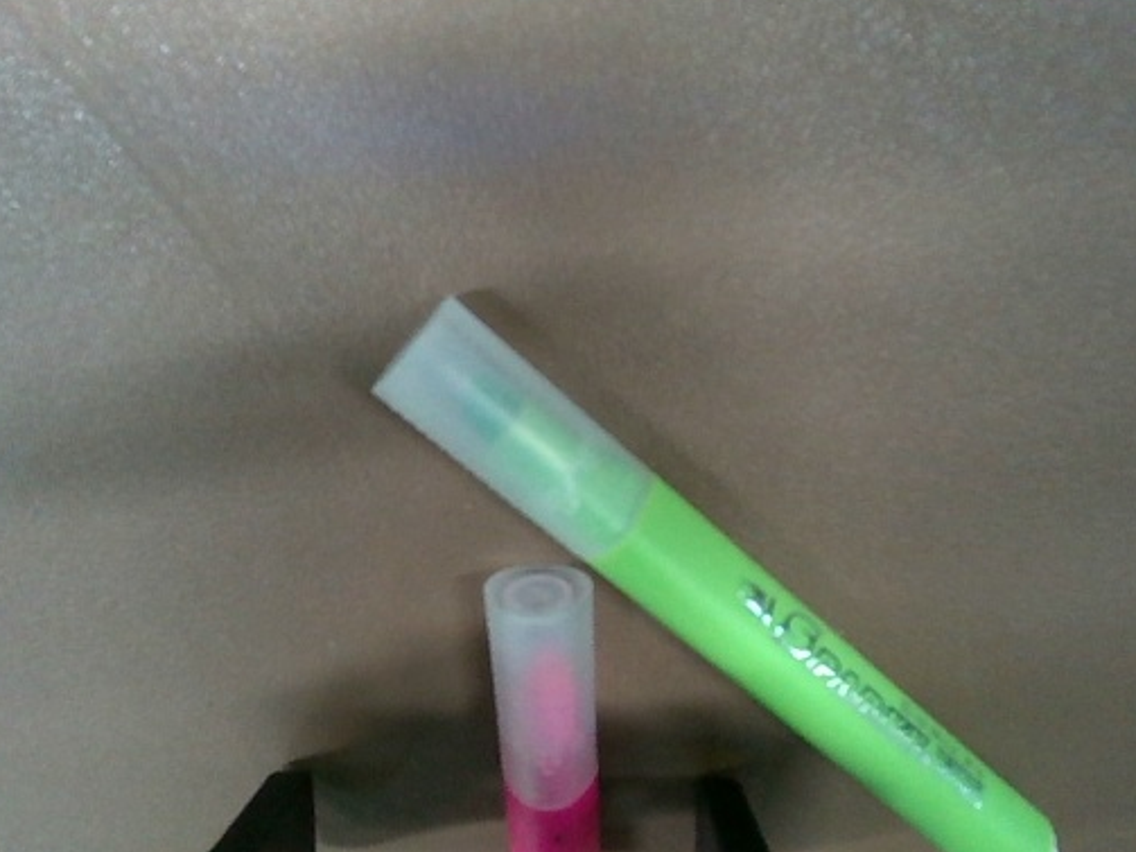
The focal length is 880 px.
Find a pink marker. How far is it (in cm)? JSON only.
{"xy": [540, 609], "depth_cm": 12.5}
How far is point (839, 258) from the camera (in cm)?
10.9
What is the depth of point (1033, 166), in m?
0.103
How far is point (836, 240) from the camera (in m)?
0.108
